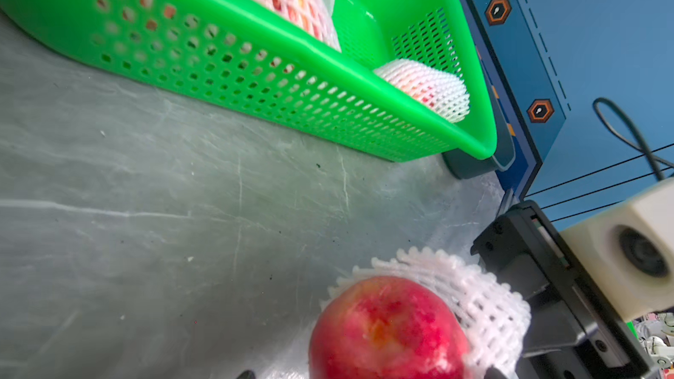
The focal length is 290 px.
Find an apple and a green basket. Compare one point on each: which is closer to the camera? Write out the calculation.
Apple: pixel (388, 348), depth ≈ 8.9 cm
Green basket: pixel (175, 31), depth ≈ 12.1 cm
Comparison: 8.9 < 12.1
Closer to the camera: apple
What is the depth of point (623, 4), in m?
0.460
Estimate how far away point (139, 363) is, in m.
0.126
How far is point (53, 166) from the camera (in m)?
0.123
